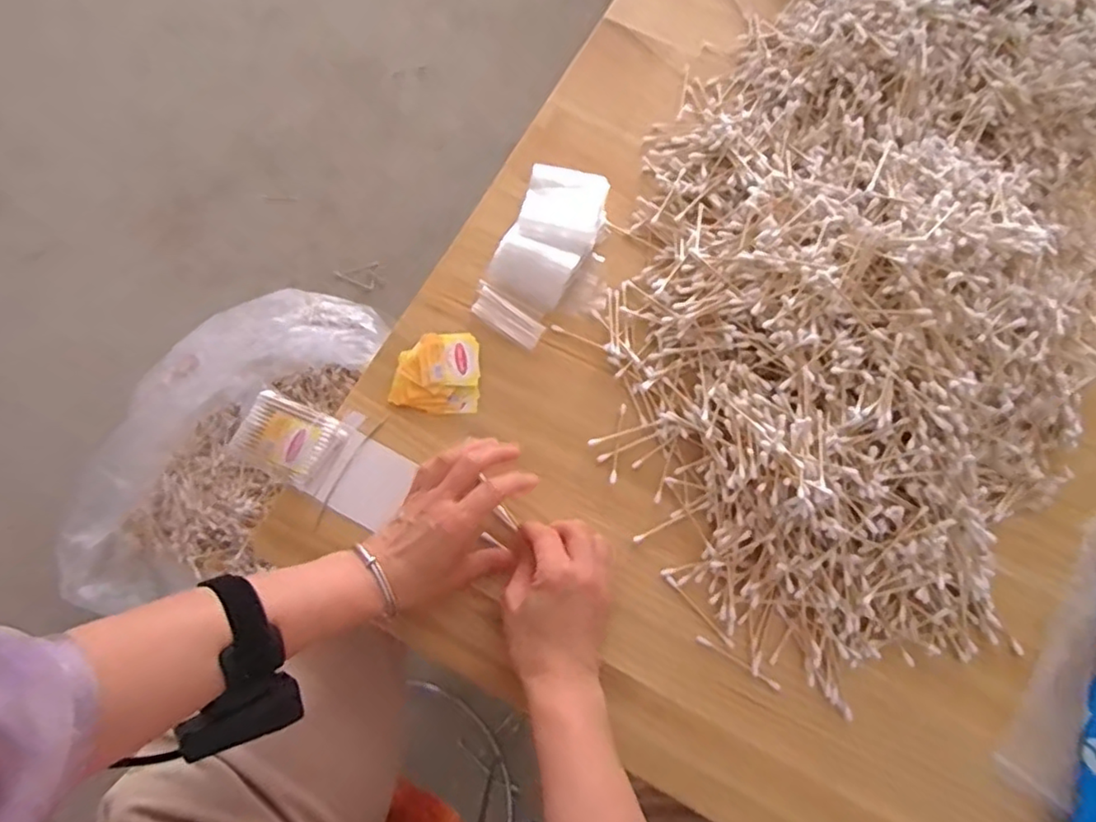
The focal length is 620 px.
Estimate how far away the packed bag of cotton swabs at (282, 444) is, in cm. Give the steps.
Endpoints: (247, 412), (327, 460)
Real size ≈ 7.4 cm
Apparent size = √((327 - 247)² + (460 - 412)²) = 93 px
Distance from the camera = focal length · real size / apparent size = 620 · 7.4 / 93 = 49.3 cm
